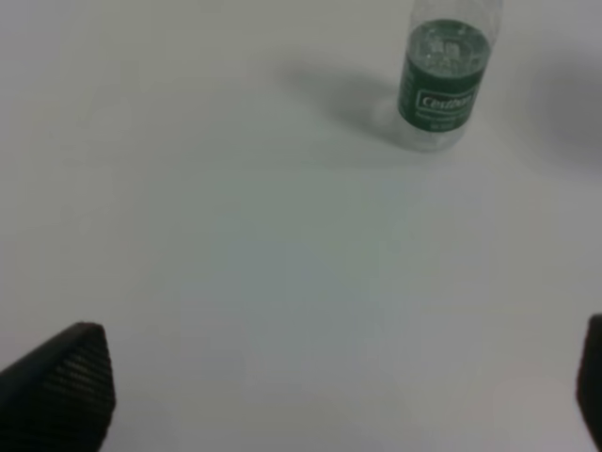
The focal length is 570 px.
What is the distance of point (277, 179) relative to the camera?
43.0 cm

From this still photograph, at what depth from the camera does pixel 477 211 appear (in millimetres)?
412

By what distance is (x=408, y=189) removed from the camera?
424mm

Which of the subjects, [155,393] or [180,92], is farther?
[180,92]

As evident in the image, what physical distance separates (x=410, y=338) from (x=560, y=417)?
0.092 m

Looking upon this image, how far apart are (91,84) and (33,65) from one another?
0.201ft

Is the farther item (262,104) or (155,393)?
(262,104)

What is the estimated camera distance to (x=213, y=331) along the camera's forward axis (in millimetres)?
360

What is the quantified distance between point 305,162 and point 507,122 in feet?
0.551

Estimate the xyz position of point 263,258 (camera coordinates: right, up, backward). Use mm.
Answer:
(-30, -20, -391)

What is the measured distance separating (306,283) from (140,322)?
0.109m

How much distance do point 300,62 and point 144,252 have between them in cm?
22.2

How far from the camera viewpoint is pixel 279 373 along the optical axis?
1.126 ft

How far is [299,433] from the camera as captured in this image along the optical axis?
32.1 cm

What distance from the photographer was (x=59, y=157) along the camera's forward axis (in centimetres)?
44.4

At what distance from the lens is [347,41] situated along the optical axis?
0.520 meters

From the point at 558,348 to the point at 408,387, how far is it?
0.316 ft

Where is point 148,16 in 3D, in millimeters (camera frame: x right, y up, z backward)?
(-150, 200, -544)

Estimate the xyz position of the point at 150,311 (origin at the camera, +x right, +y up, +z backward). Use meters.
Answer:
(-0.101, -0.053, -0.370)

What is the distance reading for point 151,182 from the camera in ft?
1.410
